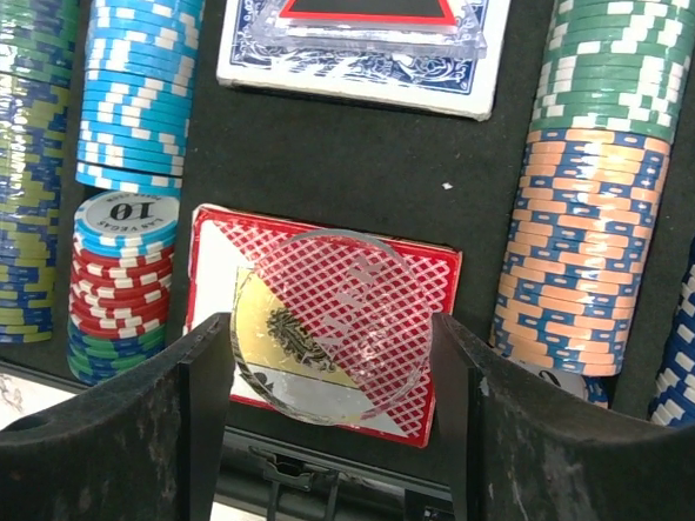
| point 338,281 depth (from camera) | 16.3 cm |
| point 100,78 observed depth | 16.9 cm |
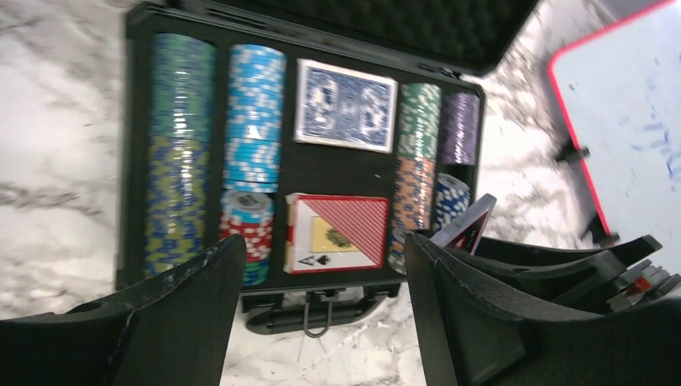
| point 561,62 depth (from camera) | 45.4 cm |
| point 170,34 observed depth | 22.7 cm |
